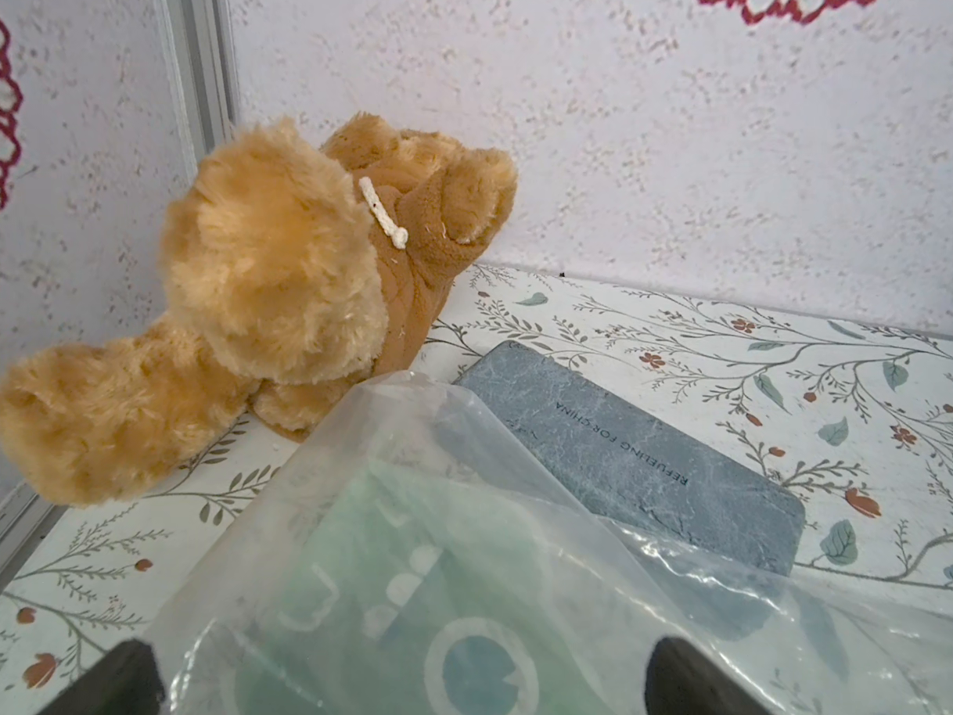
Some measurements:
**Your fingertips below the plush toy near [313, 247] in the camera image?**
Yes.

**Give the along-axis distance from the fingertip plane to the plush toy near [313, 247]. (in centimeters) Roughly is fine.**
8 centimeters.

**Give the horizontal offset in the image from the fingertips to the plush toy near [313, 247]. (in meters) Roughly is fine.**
0.03 meters to the left.

